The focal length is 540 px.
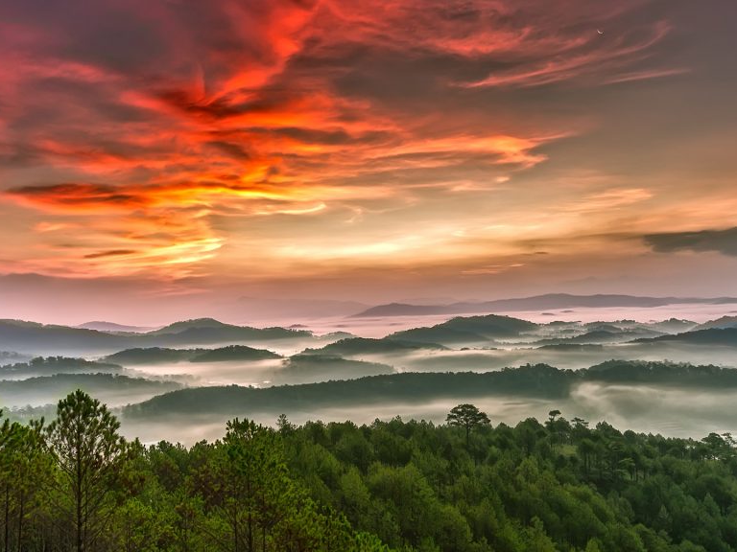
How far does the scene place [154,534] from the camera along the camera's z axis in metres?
53.0

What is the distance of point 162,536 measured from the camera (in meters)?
57.5

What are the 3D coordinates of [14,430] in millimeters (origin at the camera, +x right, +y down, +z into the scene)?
(-31693, 13795, 47433)

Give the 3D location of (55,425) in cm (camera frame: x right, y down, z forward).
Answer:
(-2537, 1199, 4289)

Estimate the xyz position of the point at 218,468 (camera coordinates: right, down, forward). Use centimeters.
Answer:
(-1285, 1617, 4518)

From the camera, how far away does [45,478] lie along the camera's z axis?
49.0m

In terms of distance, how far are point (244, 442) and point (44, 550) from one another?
4087 cm

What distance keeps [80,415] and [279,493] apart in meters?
17.1

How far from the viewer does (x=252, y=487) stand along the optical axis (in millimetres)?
43877

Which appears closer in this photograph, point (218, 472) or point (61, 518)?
point (218, 472)

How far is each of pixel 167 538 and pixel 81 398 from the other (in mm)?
22796

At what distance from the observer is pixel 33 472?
161ft

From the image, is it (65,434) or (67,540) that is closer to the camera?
(65,434)

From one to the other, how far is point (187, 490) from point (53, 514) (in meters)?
15.2

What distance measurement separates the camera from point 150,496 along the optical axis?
2733 inches

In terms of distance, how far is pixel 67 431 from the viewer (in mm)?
42728

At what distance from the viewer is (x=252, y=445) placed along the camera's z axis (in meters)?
44.1

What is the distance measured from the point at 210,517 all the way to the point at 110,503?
36.0ft

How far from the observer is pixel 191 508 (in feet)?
183

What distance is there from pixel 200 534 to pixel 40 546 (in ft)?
104
